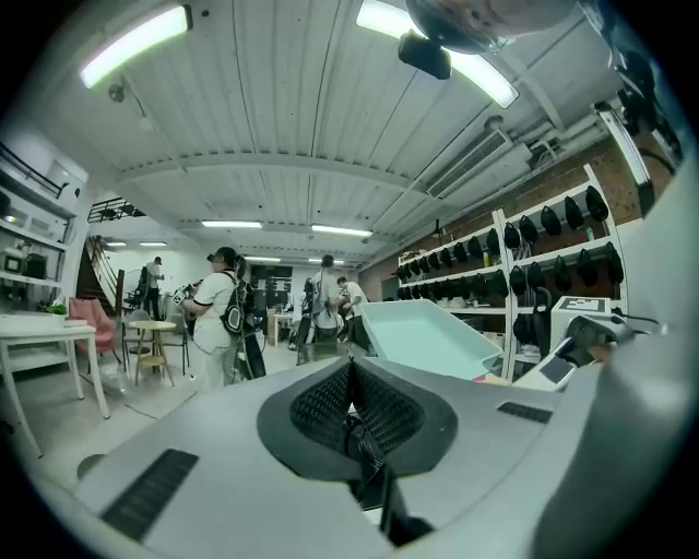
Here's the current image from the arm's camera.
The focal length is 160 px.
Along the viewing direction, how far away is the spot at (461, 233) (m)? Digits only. 2.595
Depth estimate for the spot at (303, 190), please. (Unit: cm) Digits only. 275.5
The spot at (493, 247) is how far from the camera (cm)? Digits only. 141.3
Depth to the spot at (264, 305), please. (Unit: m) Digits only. 4.991
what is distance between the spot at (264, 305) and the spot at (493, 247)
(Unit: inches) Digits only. 224.1
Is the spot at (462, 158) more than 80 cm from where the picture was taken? yes
